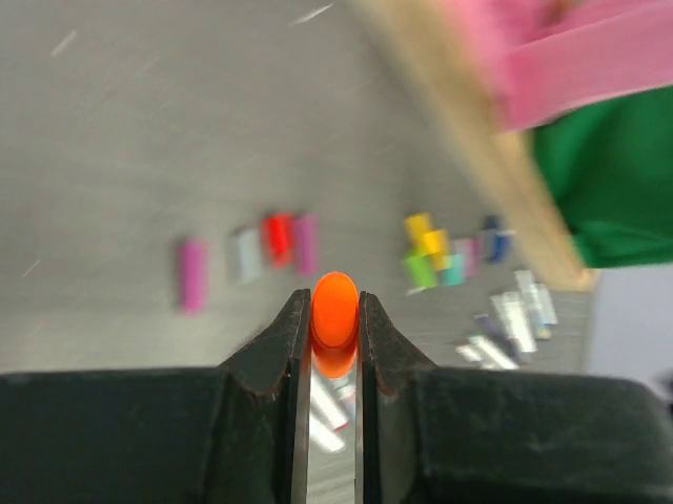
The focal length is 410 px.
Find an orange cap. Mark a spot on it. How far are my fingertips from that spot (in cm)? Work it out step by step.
Where the fingertips would meet: at (330, 300), depth ≈ 14.9 cm
Orange cap: at (334, 293), depth ≈ 13.0 cm
Ahead = object depth - fingertip depth = 13.0 - 14.9 = -1.9 cm
Right of the fingertips ≈ 0.2 cm
Down from the fingertips ≈ -0.4 cm
Total distance = sqrt(ahead^2 + right^2 + down^2) = sqrt((-1.9)^2 + 0.2^2 + (-0.4)^2) = 2.0 cm
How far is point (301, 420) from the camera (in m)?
0.09
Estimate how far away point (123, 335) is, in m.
0.22
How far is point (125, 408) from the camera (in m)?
0.03
